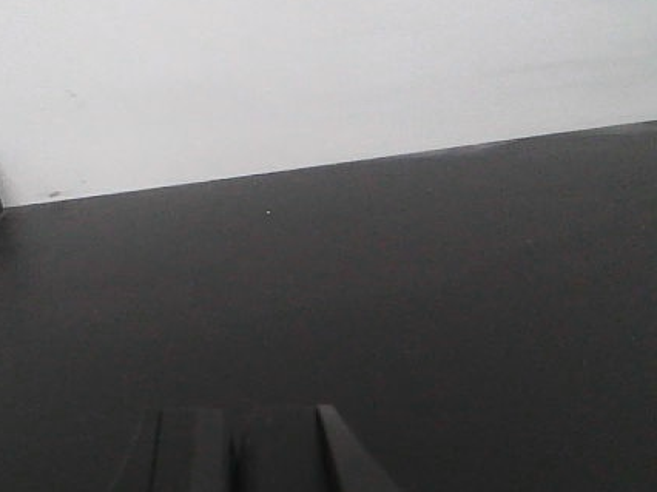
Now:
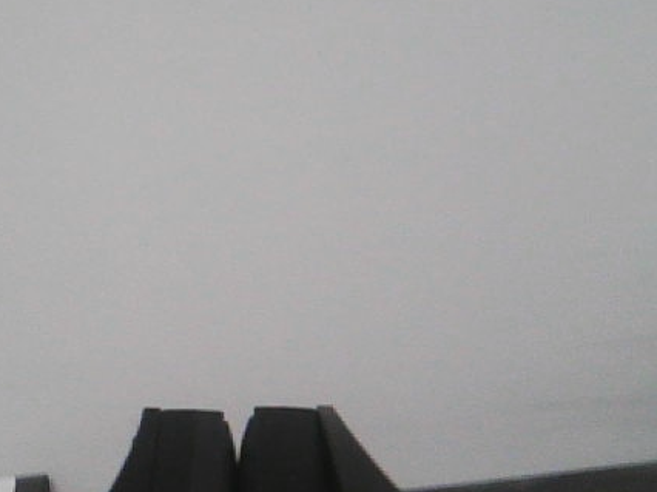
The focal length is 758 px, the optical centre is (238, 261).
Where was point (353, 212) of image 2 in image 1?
out of view
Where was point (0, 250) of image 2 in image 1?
out of view
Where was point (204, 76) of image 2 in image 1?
out of view
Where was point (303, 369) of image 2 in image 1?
[257, 33]
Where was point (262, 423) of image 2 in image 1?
on the gripper
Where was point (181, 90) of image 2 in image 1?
out of view
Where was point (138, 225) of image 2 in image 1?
out of view
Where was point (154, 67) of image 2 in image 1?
out of view
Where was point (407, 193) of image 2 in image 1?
out of view
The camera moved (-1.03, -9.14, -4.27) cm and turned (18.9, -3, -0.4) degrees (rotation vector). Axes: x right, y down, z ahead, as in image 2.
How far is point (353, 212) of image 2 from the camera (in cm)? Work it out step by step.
Same point in image 1: out of view, so can't triangulate
Depth by eye ≈ 85.4 cm
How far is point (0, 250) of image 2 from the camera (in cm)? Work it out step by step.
Same point in image 1: out of view, so can't triangulate
Depth by eye ≈ 84.9 cm
